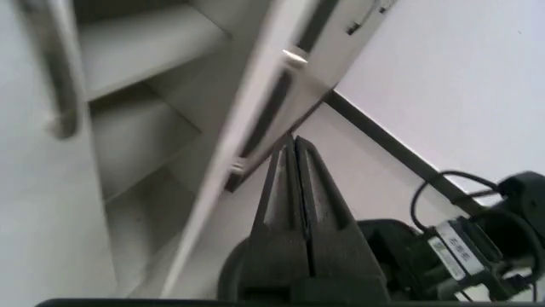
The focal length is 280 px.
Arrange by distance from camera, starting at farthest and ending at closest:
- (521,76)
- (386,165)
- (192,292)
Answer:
(386,165), (521,76), (192,292)

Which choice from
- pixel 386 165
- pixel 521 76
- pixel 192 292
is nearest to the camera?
pixel 192 292

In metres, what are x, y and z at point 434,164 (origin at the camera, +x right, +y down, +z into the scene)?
(0.740, 0.025, 1.240)

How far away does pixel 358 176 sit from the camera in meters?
1.169

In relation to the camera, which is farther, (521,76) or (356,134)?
(356,134)

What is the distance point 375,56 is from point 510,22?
0.449 m

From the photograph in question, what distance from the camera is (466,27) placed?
0.990 m

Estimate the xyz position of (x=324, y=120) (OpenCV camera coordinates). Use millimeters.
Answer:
(249, -175, 1282)

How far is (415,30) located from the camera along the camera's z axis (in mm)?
1063

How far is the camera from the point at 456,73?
3.545ft

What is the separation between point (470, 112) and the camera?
1129mm

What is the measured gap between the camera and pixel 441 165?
1.225m

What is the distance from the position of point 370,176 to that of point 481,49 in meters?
0.622

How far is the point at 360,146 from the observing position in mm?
1296

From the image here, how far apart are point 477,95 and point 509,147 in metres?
0.246

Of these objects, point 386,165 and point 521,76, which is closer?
point 521,76

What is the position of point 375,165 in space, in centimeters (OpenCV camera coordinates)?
(47.2, 3.3, 125.3)

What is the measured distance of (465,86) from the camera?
42.84 inches

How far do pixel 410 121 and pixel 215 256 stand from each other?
1029 millimetres

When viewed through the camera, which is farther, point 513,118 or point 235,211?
point 513,118

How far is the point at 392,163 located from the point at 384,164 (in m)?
0.048

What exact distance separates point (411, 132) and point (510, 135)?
0.354 metres

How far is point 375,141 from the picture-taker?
1353 millimetres
